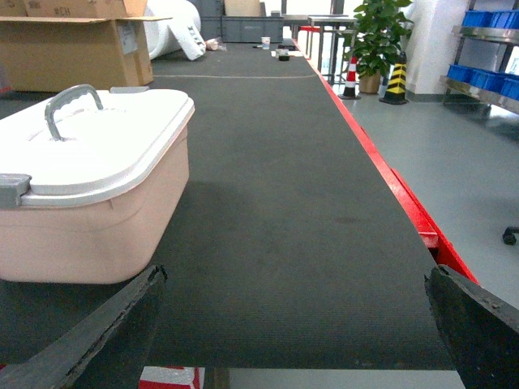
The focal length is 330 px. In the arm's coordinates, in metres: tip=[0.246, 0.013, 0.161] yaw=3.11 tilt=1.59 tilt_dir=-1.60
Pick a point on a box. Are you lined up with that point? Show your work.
Box: at (89, 234)
Spot straight below the gripper: below the image
Gap right in the image ≈ -0.183 m
Gap up in the image ≈ 0.180 m
Image right, in the arm's axes = (cos(yaw), sin(yaw)) = (cos(3.11), sin(3.11)) = (-1.000, 0.032)
Image up, in the arm's axes = (-sin(yaw), cos(yaw)) = (-0.032, -1.000)
Move = gap right × image right + gap up × image up = -0.183 × (-1.000, 0.032) + 0.180 × (-0.032, -1.000) = (0.177, -0.186) m
Goal = tip + move = (0.246, 0.013) + (0.177, -0.186) = (0.423, -0.173) m
Distance to move = √(0.177² + (-0.186)²) = 0.257 m
Lined up (within 0.02 m)? 0.257 ≥ 0.02, so no
